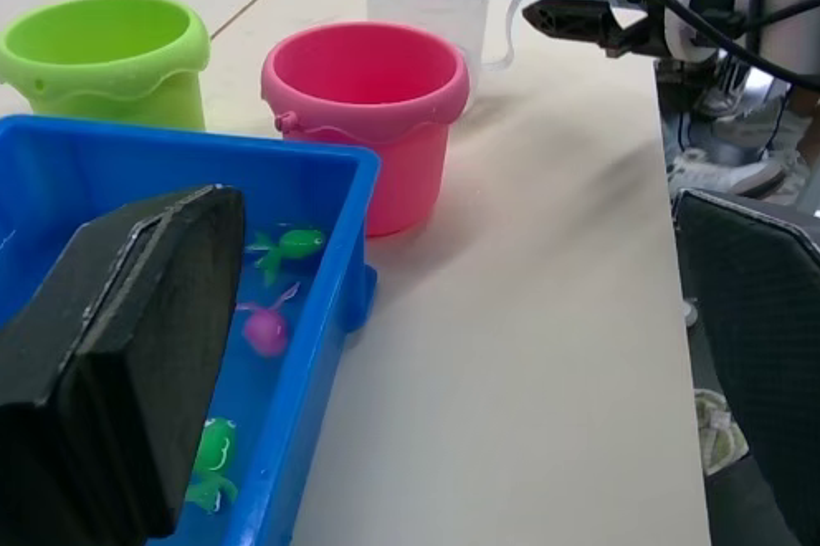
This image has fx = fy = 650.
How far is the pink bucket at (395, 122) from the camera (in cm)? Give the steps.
True size ≈ 11.2 cm
Edges: (313, 28), (441, 174)
Size in the image = √((441 − 313)² + (174 − 28)²) = 194 px
Distance from the camera = focal length × true size / size in the image = 650 × 11.2 / 194 = 37.5 cm
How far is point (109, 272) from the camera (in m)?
0.064
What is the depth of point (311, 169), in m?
0.296
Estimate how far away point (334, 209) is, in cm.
30.5
